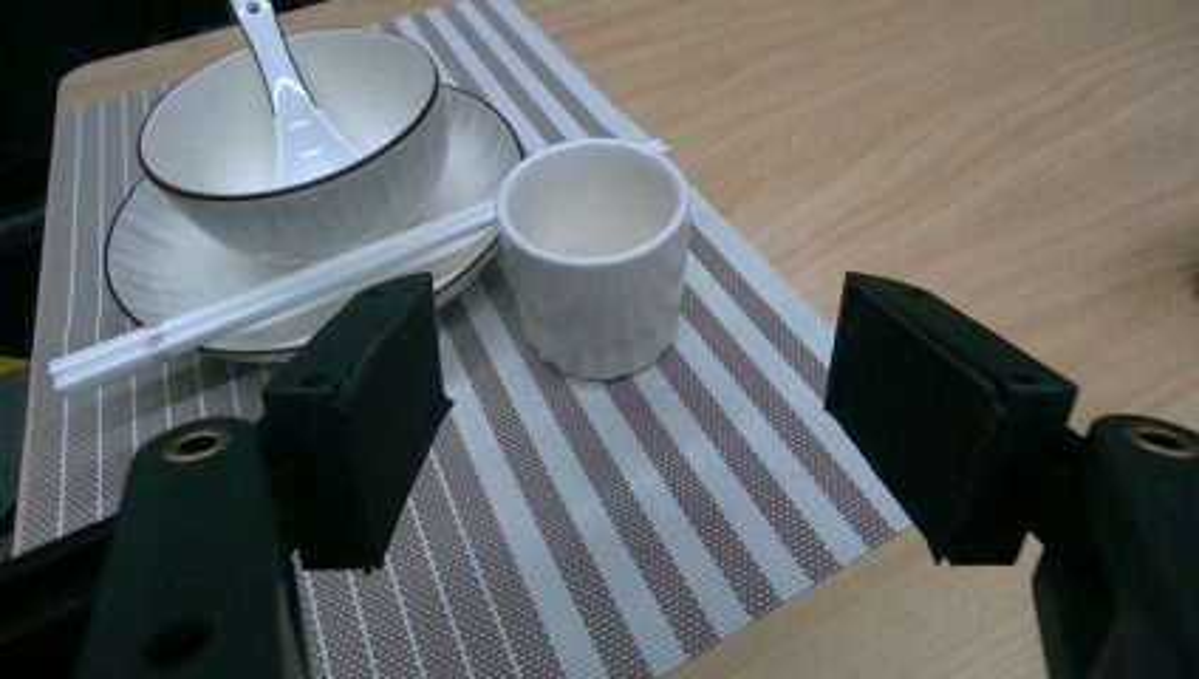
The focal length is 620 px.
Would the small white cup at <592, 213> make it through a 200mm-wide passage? Yes
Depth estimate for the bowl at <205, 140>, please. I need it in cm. 26.0cm, roughly.
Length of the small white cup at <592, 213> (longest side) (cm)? 8.7cm or so.
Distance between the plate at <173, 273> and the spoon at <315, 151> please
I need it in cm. Somewhere around 8.4cm.
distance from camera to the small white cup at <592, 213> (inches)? The depth is 9.3in.
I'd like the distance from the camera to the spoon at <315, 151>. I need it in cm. Close to 26.9cm.
